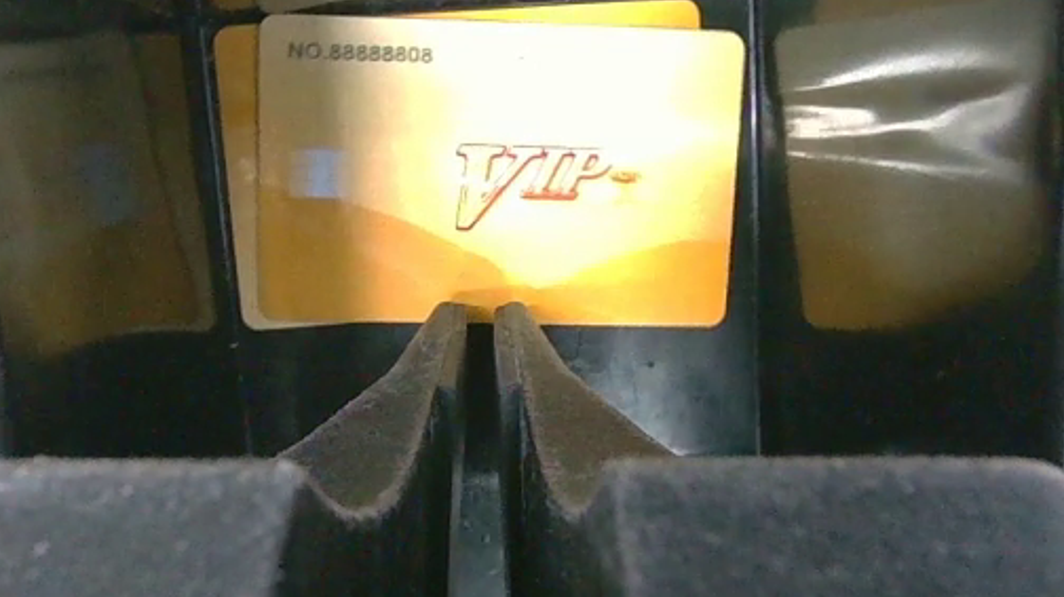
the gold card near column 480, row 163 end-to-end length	3.5in
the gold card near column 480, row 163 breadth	2.1in
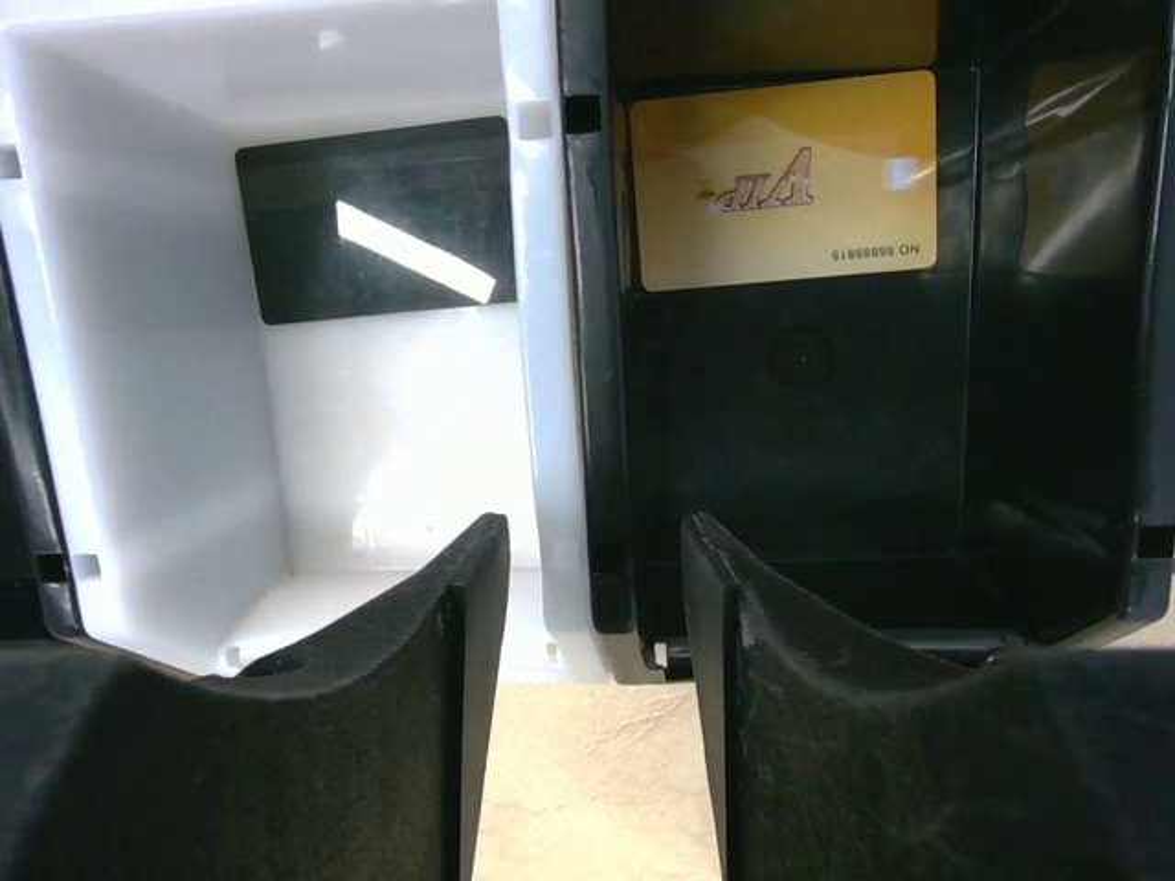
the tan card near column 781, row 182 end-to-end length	3.4in
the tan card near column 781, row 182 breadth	2.1in
